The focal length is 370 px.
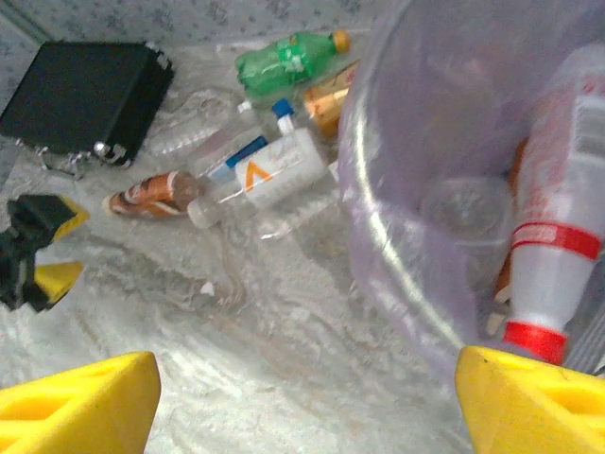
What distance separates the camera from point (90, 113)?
58.8 cm

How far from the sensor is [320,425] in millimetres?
384

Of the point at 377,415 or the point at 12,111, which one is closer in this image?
the point at 377,415

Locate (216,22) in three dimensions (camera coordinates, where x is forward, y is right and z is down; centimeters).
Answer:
(62.8, -15.1, -35.2)

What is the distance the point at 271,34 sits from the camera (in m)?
0.612

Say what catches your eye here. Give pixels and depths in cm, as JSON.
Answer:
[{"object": "white bottle", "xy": [558, 255], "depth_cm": 20.1}]

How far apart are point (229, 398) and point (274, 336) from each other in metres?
0.088

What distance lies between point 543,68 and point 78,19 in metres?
0.818

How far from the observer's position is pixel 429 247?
14.2cm

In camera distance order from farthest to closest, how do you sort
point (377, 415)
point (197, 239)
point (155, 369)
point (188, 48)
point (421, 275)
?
1. point (188, 48)
2. point (197, 239)
3. point (377, 415)
4. point (421, 275)
5. point (155, 369)

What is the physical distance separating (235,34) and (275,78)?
7.41 inches

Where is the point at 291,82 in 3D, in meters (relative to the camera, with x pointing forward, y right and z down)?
(0.522, -0.017, -0.205)

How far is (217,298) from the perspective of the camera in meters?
0.474

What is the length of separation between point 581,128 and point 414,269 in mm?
164

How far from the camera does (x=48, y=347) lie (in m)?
0.540

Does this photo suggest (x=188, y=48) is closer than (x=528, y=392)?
No

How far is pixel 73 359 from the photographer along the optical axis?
517mm

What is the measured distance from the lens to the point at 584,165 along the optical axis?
20.5 centimetres
